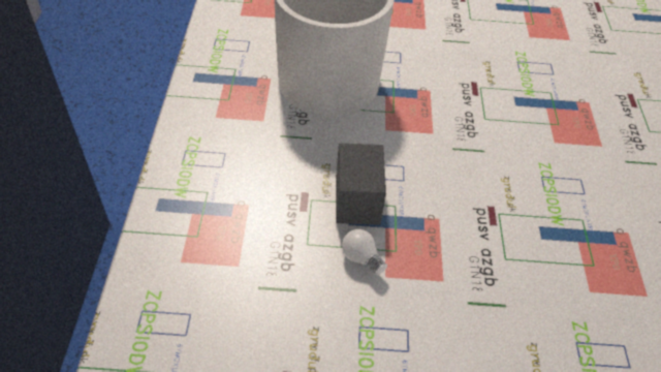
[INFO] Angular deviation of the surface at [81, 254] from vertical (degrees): 0°
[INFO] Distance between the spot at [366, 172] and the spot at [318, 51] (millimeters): 114 mm
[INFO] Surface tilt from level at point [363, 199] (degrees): 90°
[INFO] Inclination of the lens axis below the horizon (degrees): 51°
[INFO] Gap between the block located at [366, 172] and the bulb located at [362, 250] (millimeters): 16 mm
